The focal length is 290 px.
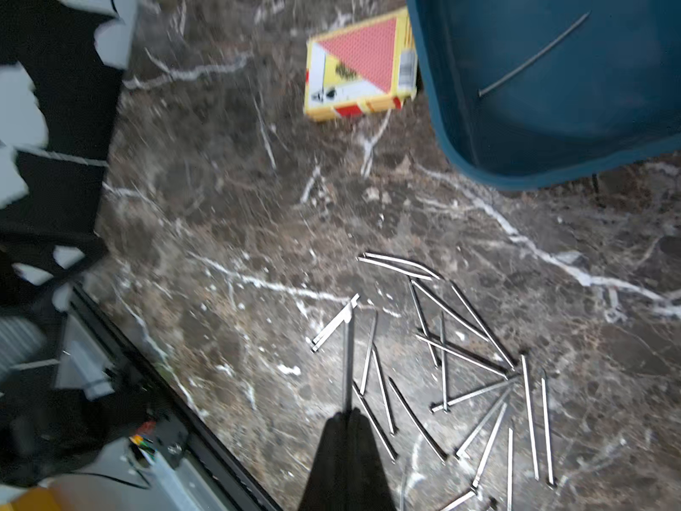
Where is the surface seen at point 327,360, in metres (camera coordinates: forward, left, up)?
(0.286, 0.013, -0.099)

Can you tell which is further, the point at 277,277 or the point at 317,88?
the point at 277,277

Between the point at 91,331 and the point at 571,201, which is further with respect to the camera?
the point at 91,331

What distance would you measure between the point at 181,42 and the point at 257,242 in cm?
29.8

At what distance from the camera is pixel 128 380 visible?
43.8 centimetres

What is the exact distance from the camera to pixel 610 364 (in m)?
0.184

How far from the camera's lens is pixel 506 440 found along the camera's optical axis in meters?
0.211

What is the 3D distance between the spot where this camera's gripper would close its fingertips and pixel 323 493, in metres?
0.033

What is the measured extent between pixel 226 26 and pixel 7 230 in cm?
31.6

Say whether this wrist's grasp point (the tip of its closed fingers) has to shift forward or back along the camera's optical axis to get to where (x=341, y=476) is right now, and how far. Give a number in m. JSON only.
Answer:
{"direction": "back", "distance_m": 0.027}

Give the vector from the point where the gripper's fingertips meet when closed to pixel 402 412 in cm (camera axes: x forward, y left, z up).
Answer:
(15.5, -5.4, -7.7)

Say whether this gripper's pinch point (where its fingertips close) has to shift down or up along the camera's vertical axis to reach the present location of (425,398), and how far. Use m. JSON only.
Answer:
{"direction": "down", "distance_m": 0.061}

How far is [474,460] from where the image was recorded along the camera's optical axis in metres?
0.221

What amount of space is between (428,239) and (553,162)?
0.097 meters

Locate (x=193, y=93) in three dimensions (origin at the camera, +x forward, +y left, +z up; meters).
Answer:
(0.392, 0.198, 0.202)

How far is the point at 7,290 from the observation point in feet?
0.627

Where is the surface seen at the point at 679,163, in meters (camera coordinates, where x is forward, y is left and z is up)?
(0.171, -0.204, 0.051)

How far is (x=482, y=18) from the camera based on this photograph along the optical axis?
22.1 cm

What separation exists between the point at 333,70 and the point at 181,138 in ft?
0.833

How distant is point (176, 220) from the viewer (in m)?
0.407

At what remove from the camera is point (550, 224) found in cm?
20.1

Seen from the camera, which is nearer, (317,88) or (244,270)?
(317,88)

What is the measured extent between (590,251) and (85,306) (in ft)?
2.415

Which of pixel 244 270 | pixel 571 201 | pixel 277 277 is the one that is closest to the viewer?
pixel 571 201

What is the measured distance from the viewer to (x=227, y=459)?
13.87 inches

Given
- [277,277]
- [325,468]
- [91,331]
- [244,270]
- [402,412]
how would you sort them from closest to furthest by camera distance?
1. [325,468]
2. [402,412]
3. [277,277]
4. [244,270]
5. [91,331]

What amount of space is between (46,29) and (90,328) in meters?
0.446
